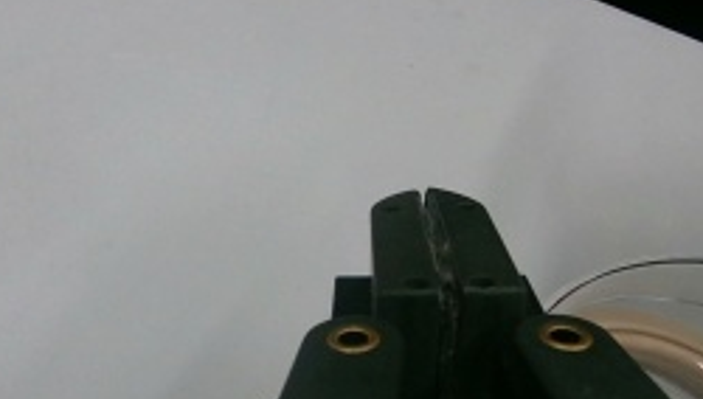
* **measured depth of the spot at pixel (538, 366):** 0.069 m.
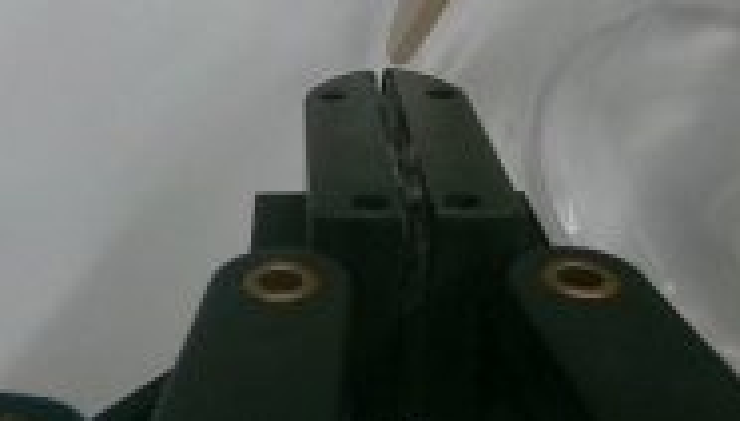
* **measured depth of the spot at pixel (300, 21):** 0.171 m.
